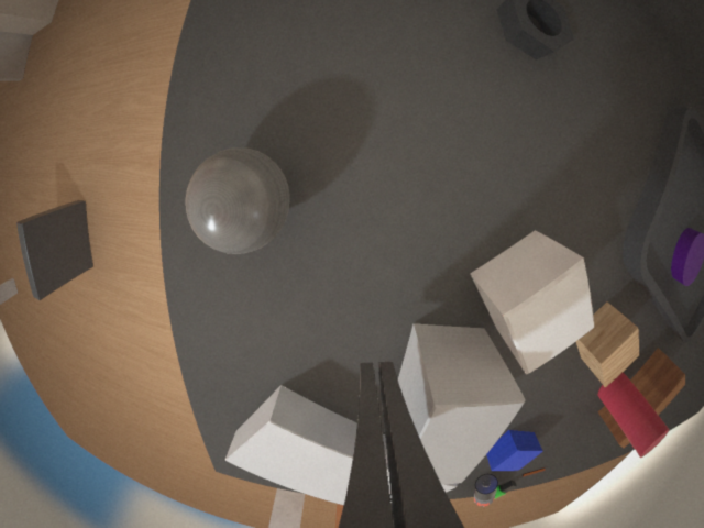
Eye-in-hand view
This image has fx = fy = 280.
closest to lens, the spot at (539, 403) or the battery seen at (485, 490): The spot at (539, 403)
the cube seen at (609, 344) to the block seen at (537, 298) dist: 10 centimeters
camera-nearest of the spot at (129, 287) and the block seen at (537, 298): The block seen at (537, 298)
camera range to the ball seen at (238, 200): 9 centimeters
